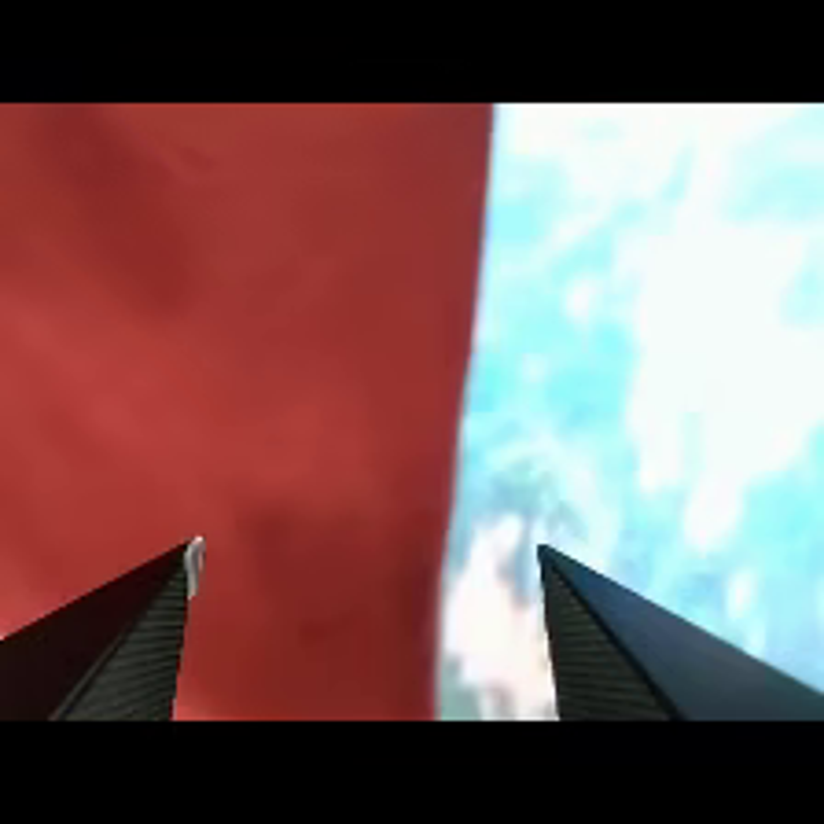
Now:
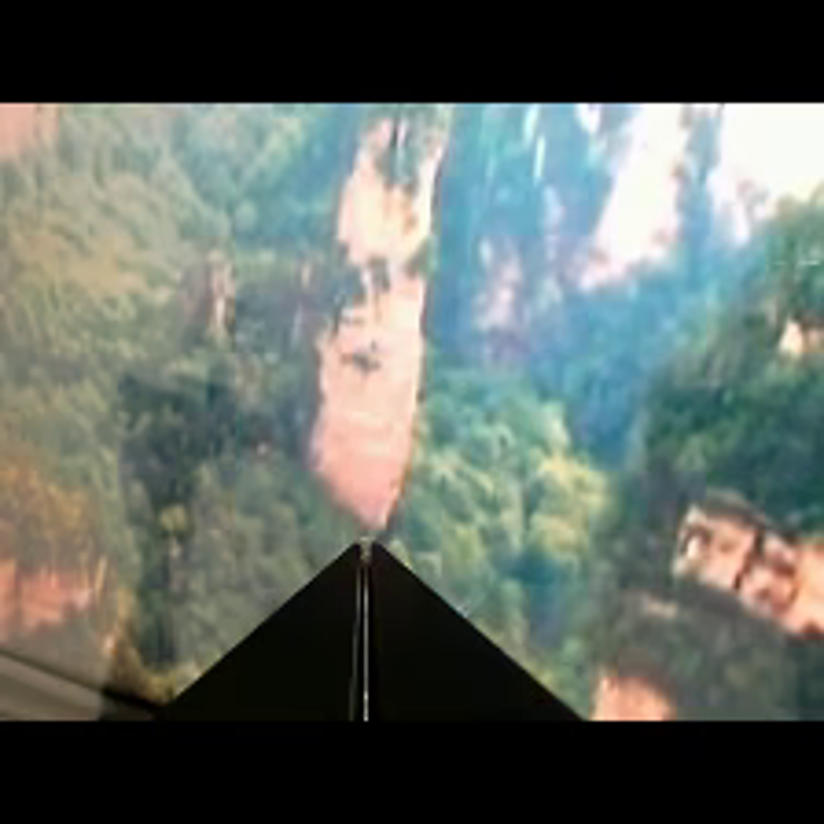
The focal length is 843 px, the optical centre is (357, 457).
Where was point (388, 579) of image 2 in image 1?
on the gripper
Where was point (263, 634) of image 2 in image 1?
on the gripper
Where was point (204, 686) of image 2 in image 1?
on the gripper
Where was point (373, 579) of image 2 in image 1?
on the gripper
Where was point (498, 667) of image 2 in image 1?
on the gripper
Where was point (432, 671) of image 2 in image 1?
on the gripper
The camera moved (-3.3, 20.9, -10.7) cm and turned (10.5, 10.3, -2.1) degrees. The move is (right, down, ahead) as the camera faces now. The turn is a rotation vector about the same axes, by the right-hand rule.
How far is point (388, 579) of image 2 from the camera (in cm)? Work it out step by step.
In image 1: it moves with the camera, so can't triangulate
Estimated depth ≈ 17.4 cm
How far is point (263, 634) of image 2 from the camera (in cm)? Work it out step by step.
In image 1: it moves with the camera, so can't triangulate
Estimated depth ≈ 14.5 cm
